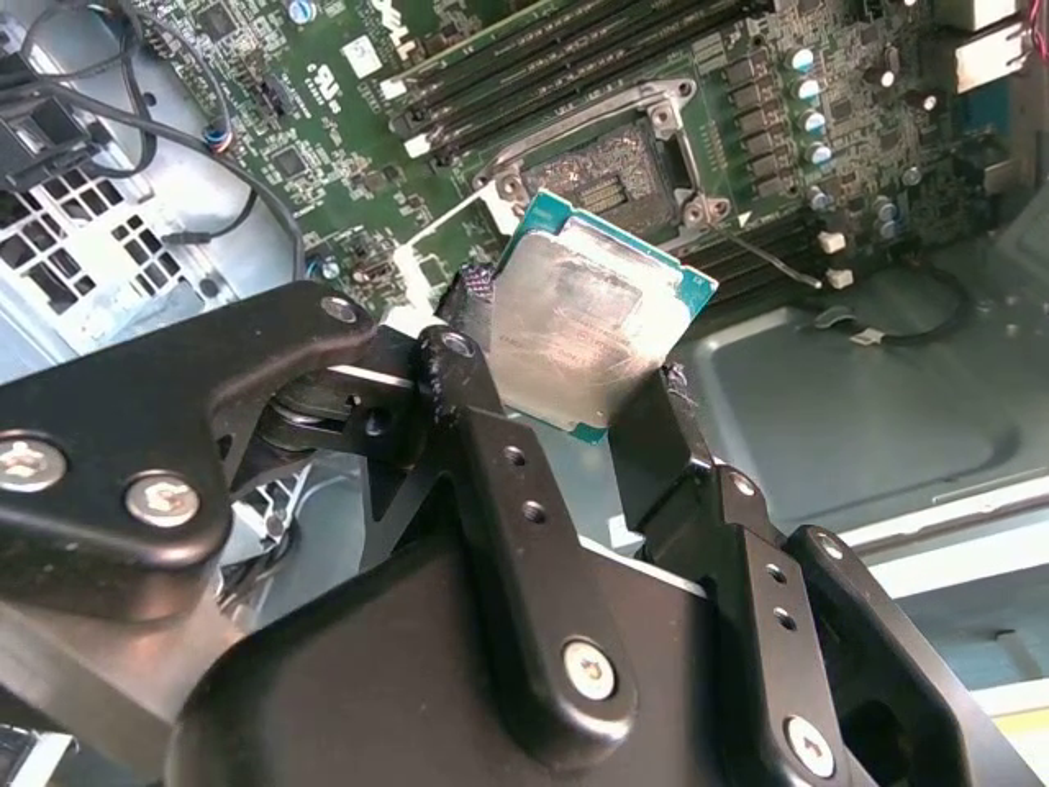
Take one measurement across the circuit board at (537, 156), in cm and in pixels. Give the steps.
Real size ≈ 31.7 cm
Opposite edges: (235, 156), (954, 156)
Size in the image = 954 − 235 = 719 px
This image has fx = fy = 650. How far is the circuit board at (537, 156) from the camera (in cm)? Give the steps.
Distance from the camera = focal length × real size / size in the image = 650 × 31.7 / 719 = 28.7 cm
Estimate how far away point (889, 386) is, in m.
0.265
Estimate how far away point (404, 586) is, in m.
0.069
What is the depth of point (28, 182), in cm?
22.2
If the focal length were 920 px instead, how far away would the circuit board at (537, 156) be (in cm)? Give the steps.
Distance from the camera = focal length × real size / size in the image = 920 × 31.7 / 719 = 40.6 cm
